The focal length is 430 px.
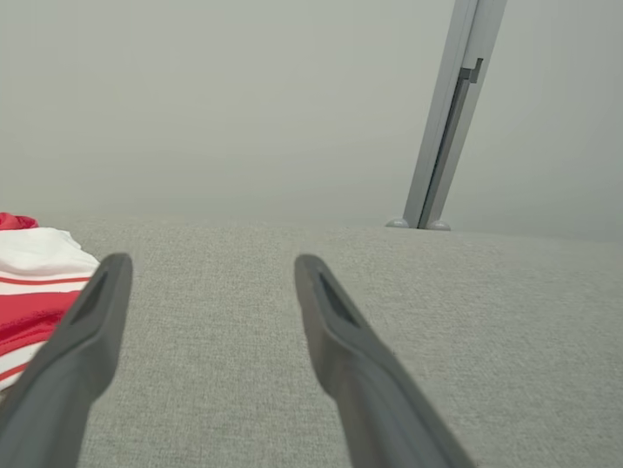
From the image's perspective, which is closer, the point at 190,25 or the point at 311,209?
the point at 190,25

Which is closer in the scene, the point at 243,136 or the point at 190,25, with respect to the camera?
the point at 190,25

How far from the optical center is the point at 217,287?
1.021ft

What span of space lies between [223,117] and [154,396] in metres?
0.516

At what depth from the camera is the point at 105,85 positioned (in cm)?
61.1

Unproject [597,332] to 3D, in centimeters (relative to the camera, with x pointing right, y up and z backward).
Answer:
(19.0, -6.7, -32.4)

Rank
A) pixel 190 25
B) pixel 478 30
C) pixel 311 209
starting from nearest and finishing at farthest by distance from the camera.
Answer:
pixel 190 25, pixel 478 30, pixel 311 209

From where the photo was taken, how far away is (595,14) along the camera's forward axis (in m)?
0.642

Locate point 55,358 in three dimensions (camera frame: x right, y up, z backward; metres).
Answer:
(-0.043, -0.021, -0.064)

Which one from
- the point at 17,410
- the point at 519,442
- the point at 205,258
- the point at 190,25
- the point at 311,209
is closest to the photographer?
the point at 17,410

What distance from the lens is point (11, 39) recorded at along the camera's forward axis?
1.848 feet

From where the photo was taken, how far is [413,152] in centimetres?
71.2

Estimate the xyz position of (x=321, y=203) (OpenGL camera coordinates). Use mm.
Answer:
(13, 50, -736)

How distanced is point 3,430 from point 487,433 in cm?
23.5

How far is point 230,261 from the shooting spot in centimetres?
34.8

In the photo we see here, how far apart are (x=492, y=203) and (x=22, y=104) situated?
0.788 m

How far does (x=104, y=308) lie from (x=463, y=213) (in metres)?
0.754

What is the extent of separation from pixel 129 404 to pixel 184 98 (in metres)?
0.531

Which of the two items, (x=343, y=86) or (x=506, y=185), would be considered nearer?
(x=343, y=86)

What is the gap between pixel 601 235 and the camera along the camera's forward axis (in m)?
0.810

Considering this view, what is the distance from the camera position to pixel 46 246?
276 mm

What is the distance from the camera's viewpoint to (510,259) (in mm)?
414

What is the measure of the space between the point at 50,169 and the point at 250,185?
1.146 feet
